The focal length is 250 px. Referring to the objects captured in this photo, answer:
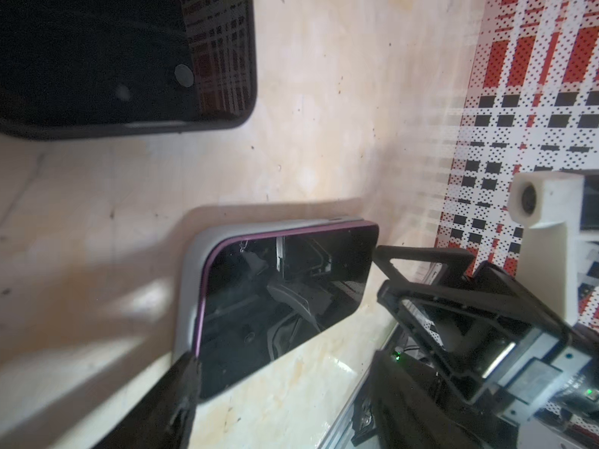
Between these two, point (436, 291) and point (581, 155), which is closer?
point (436, 291)

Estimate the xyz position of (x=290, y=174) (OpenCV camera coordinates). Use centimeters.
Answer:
(-0.5, -2.4, 13.1)

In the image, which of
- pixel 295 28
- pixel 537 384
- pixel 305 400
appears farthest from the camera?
pixel 305 400

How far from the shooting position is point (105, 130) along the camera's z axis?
0.191 ft

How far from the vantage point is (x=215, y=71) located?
77mm

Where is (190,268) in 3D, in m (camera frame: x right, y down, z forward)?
(-0.041, 0.015, 0.093)

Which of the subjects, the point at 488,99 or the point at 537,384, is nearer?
the point at 537,384

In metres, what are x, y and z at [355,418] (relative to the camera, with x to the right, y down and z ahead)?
(0.069, 0.228, 0.328)

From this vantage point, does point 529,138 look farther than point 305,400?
Yes

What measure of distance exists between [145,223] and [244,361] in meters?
0.076

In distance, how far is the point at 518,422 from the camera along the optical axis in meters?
0.164

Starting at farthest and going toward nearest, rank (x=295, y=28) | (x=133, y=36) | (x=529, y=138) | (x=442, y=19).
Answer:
(x=529, y=138)
(x=442, y=19)
(x=295, y=28)
(x=133, y=36)

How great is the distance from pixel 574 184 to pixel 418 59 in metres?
0.151

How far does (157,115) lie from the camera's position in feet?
0.218

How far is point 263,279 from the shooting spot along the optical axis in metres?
0.116

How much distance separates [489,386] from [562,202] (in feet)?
0.362

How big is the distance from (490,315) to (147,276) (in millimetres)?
182

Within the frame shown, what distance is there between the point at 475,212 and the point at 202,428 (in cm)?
60.3

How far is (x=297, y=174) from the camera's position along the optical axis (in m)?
0.135

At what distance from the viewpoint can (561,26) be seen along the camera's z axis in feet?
1.342

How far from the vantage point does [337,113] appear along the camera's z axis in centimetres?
15.2

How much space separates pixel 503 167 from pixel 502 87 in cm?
13.2

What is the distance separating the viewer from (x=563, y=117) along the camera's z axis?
43.7cm
